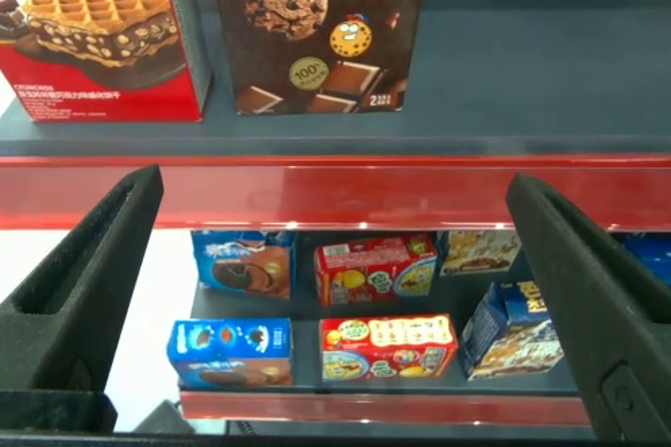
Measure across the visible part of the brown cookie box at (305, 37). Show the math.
Physical size ≈ 8.8 cm
Edges: (226, 37), (415, 37)
Size in the image = 415 - 226 = 189 px
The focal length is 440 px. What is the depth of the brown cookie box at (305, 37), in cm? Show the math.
Distance from the camera = focal length × physical size / size in the image = 440 × 8.8 / 189 = 20.5 cm
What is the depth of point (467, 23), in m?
0.29
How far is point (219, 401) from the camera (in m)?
0.53
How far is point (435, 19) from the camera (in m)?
0.30
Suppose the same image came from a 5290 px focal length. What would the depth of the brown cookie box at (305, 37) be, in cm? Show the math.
Distance from the camera = focal length × physical size / size in the image = 5290 × 8.8 / 189 = 246.3 cm
